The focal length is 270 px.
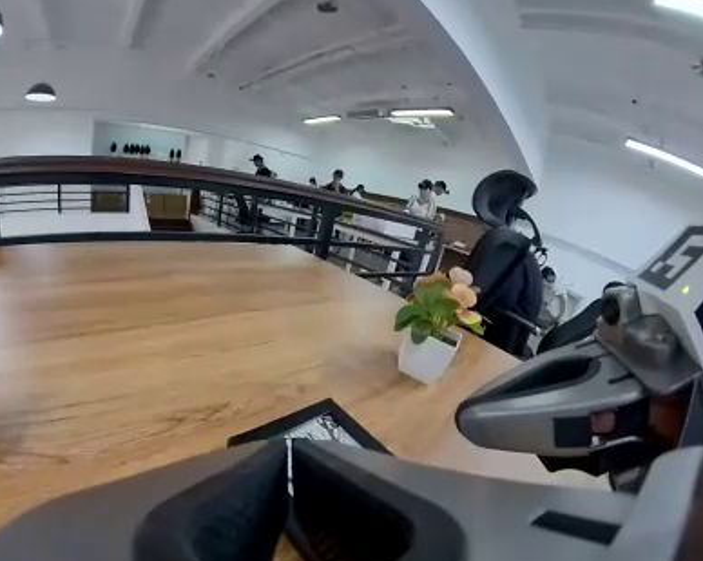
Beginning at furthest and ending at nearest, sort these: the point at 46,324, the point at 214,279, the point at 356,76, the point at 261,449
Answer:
the point at 356,76 → the point at 214,279 → the point at 46,324 → the point at 261,449

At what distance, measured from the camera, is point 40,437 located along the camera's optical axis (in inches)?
3.80

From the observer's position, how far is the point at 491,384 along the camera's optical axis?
0.178 meters

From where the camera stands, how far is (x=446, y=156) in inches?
190.53

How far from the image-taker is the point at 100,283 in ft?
1.086

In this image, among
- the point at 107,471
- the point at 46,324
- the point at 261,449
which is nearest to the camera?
the point at 261,449

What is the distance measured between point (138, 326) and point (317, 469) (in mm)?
312

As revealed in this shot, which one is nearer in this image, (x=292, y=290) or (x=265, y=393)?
(x=265, y=393)

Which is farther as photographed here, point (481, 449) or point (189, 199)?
point (189, 199)

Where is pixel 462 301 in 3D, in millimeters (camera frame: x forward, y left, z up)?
(339, -138, -24)

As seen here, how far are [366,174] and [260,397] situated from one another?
222.52 inches

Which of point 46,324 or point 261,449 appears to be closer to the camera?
point 261,449

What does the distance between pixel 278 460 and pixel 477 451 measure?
0.859 ft

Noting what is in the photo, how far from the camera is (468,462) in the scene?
240 mm

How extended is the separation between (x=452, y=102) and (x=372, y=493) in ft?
17.767

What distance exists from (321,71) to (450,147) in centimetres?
256.0

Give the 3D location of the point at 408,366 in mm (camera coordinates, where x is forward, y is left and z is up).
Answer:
(362, -79, -114)

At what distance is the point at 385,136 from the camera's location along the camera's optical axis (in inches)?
202.71

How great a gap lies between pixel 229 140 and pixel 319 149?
1.887 m

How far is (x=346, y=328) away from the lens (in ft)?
1.487

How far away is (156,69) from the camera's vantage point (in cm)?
343.0

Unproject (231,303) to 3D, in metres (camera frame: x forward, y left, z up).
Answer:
(0.411, 0.194, -0.035)

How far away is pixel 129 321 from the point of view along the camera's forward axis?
0.271m
